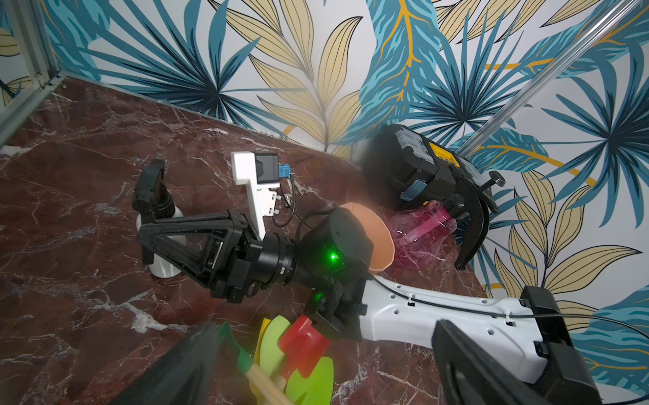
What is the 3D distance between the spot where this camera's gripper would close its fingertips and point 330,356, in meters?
0.36

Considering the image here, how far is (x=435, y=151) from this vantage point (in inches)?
28.36

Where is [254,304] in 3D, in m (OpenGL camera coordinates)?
(-0.118, -0.163, -0.383)

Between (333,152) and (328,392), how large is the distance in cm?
63.3

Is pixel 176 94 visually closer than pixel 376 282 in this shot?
No

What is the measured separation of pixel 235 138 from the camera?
588mm

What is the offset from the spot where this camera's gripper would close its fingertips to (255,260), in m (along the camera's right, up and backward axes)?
(-0.067, -0.003, -0.128)

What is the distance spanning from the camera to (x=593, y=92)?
2.062 ft

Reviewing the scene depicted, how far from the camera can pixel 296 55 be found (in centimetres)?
55.2

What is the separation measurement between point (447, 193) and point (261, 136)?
581 mm

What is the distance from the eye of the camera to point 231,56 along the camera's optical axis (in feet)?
1.72

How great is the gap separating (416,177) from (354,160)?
278mm

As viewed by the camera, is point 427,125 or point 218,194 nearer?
point 218,194

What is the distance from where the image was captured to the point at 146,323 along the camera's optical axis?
305mm

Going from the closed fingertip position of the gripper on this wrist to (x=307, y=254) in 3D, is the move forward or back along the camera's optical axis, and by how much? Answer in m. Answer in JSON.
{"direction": "forward", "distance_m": 0.166}

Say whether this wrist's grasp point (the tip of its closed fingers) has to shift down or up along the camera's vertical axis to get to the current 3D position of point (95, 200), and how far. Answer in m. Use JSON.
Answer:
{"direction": "up", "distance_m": 0.052}

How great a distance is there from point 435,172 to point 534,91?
46.2cm

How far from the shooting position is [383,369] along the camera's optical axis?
42.6 centimetres

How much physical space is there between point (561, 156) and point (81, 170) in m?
1.14

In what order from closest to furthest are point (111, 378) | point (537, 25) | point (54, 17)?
point (111, 378), point (54, 17), point (537, 25)

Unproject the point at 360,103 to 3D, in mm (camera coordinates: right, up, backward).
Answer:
(111, 280, -686)

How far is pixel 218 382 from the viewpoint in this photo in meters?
0.31

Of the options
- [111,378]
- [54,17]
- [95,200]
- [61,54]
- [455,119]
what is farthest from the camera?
[455,119]

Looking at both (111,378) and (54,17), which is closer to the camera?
(111,378)

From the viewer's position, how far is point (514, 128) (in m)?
0.78

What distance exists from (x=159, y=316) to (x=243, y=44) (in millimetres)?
525

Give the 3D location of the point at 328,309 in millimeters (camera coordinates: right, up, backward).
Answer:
(6, -123, -276)
